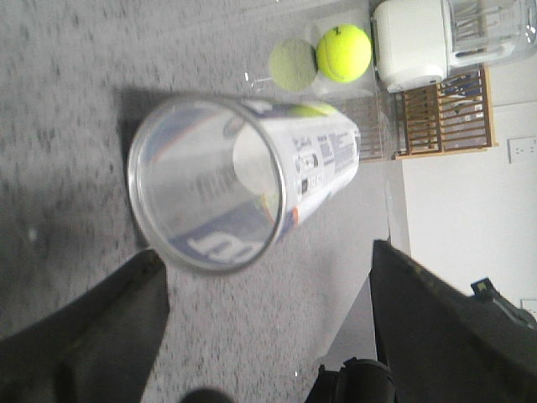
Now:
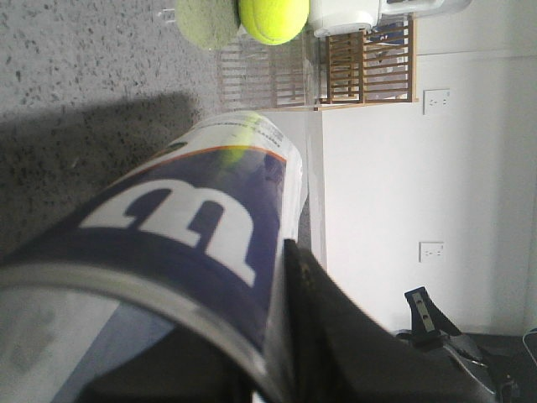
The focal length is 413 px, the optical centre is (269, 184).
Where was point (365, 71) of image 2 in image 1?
[442, 122]
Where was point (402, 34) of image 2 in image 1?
[475, 83]
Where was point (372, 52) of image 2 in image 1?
[447, 104]
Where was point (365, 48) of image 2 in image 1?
[440, 101]
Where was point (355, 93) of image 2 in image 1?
[434, 144]
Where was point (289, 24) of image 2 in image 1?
[357, 64]
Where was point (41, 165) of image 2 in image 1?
hidden
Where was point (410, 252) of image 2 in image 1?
hidden
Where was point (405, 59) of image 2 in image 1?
[482, 106]
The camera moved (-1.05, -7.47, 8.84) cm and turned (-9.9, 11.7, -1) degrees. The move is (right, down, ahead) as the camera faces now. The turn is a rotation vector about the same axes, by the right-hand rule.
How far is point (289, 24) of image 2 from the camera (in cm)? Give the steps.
In image 1: (357, 64)
Lens distortion: small
With the camera's turn undone = (357, 64) rotated by (9.9, -11.7, 1) degrees = (277, -14)
Disparity in y = -14 - 24 = -38 px
Pixels from centre = -14 - 184 = -198 px
Depth = (focal length * move down - pixels from centre * move ahead) / disparity = (413 * (-7.47) - (-198) * 8.84) / (-38) = (-3085.11 - (-1750.32)) / (-38) = -1334.79 / (-38) = 35.1 cm
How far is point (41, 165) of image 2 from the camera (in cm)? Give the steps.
In image 1: hidden, so can't triangulate
Estimated depth ~ 13.1 cm
